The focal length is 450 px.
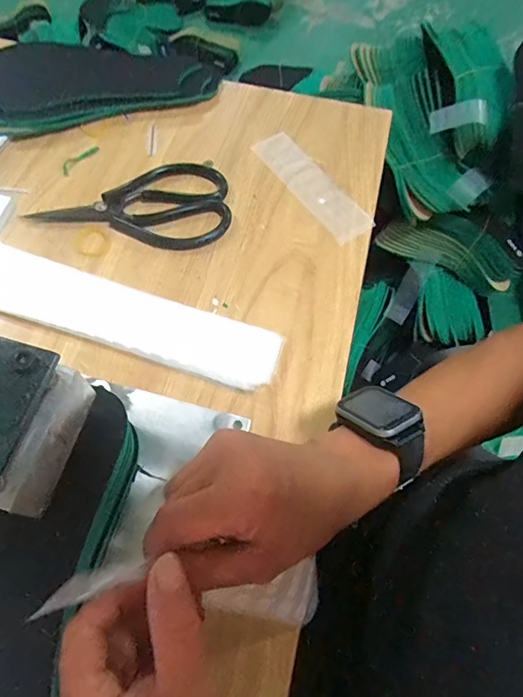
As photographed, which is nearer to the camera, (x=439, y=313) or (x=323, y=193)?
(x=323, y=193)

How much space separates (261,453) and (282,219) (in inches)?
10.62

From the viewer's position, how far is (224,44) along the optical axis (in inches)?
58.44

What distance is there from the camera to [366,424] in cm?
28.2

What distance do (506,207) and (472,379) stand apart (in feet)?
2.01

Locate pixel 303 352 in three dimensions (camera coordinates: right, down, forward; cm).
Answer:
(3.5, 0.4, 38.3)

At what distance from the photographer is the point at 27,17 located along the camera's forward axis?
4.850 ft

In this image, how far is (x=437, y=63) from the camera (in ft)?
2.57

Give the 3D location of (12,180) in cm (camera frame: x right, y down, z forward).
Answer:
(-24.7, -16.6, 44.7)

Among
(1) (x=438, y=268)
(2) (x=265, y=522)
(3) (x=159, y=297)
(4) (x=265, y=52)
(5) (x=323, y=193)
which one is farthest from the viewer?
(4) (x=265, y=52)

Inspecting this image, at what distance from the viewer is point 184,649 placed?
187 millimetres

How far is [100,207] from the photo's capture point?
42.6 cm

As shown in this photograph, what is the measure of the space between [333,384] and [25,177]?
0.36 meters

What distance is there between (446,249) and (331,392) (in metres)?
0.63

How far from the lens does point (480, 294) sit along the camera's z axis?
88.4cm

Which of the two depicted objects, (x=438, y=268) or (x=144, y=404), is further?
(x=438, y=268)

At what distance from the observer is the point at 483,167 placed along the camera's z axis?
0.77 meters

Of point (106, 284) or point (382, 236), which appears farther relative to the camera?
point (382, 236)

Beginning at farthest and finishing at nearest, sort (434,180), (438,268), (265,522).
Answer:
1. (438,268)
2. (434,180)
3. (265,522)

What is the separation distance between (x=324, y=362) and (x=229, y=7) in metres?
1.57

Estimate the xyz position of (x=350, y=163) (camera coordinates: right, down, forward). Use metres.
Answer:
(0.091, -0.190, 0.478)

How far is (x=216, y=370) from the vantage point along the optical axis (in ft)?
1.19

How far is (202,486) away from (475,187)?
2.520 feet
